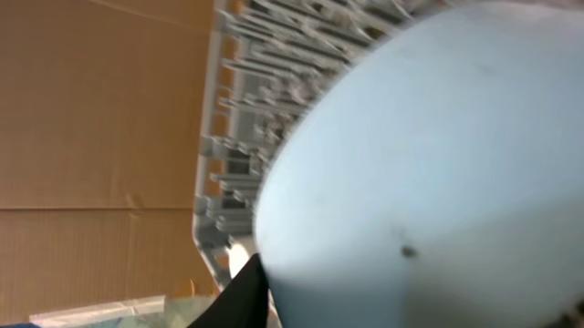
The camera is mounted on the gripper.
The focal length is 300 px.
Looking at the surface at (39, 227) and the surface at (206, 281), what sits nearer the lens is the surface at (39, 227).
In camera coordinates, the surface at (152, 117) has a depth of 588 mm.
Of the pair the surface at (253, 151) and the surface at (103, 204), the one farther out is the surface at (103, 204).
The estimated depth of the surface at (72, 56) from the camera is 513 mm.
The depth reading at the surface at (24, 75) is 486 mm.
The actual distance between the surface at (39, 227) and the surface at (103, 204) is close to 103 mm.
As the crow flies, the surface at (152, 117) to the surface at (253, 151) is 260 mm.
